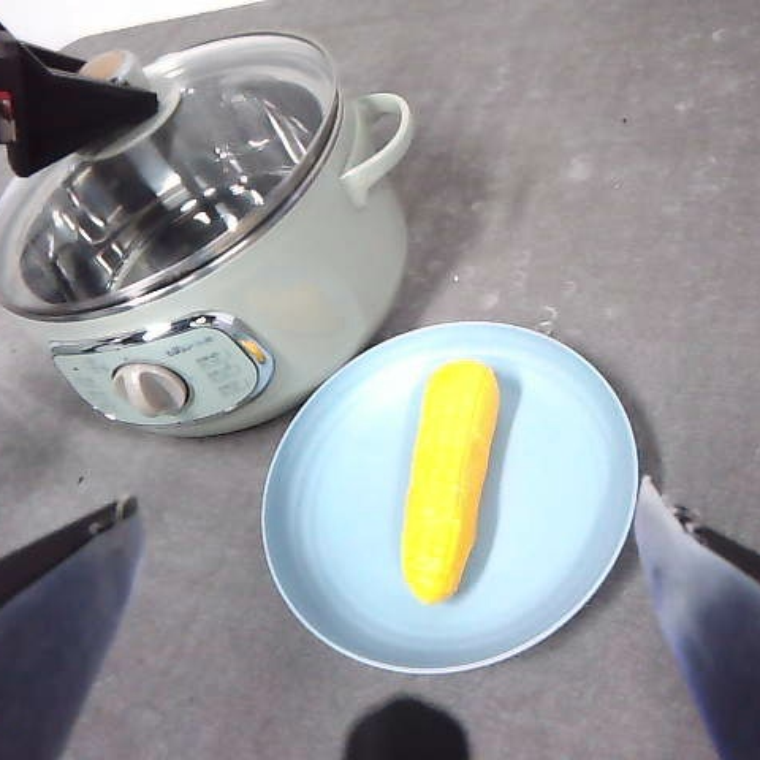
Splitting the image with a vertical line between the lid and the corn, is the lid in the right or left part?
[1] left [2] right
[1]
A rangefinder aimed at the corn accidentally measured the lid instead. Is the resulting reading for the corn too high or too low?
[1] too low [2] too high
[2]
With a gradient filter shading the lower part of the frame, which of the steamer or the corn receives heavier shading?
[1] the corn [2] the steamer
[1]
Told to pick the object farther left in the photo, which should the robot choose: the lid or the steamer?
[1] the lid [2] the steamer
[1]
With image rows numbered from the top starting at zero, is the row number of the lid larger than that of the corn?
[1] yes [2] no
[2]
